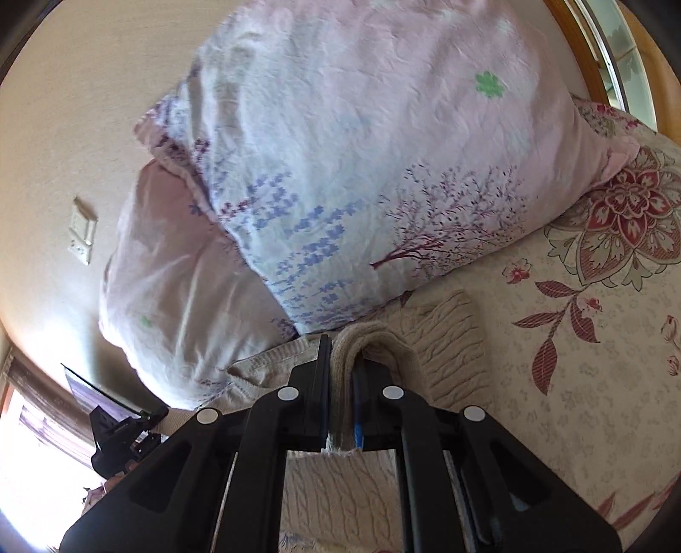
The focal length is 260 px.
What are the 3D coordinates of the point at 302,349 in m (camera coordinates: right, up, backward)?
(-0.049, -0.095, -0.332)

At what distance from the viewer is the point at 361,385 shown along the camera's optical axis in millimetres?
86

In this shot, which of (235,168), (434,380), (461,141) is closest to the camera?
(461,141)

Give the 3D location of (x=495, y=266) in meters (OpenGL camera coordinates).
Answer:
(0.138, 0.010, -0.202)

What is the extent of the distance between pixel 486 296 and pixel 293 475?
0.257 metres

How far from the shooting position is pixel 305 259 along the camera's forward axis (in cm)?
24.1

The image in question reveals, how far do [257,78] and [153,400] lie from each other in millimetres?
1162

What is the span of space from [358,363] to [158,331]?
14.41 inches

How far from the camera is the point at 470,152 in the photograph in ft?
0.489

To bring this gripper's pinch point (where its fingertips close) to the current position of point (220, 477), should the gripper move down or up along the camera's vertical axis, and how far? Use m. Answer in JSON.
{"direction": "down", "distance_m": 0.021}

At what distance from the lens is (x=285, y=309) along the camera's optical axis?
298 millimetres

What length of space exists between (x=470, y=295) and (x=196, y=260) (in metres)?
0.313

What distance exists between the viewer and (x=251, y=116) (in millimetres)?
199

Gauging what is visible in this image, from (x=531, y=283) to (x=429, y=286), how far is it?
101 mm

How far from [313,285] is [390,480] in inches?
7.44

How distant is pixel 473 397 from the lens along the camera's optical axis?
0.142 meters

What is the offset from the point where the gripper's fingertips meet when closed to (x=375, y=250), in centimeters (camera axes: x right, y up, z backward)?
(2.8, 5.8, -8.1)

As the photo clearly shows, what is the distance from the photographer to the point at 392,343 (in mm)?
116

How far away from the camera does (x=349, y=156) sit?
0.182 m

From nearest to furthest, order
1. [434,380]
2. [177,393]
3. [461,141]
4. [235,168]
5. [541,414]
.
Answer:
[541,414]
[461,141]
[434,380]
[235,168]
[177,393]

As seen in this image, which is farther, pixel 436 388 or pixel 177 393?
pixel 177 393

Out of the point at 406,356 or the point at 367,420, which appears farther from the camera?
the point at 406,356

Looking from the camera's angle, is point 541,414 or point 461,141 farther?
point 461,141

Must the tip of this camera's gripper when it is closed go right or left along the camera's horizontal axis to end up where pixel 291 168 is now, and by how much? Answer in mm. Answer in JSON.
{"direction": "left", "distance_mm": 42}

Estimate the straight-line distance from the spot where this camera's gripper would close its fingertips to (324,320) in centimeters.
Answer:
15.3

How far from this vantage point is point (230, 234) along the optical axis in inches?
11.74

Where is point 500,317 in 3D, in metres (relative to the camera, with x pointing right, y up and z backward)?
(0.125, -0.032, -0.175)
